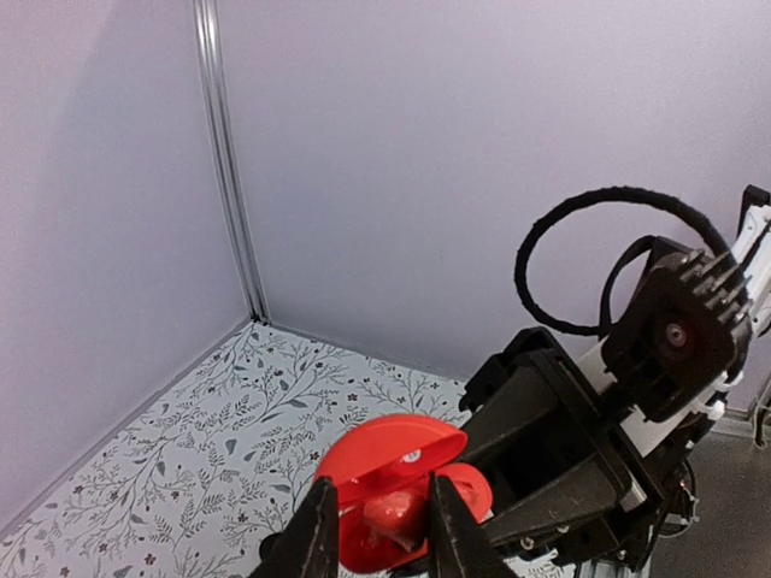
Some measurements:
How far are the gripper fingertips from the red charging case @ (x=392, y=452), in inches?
0.4
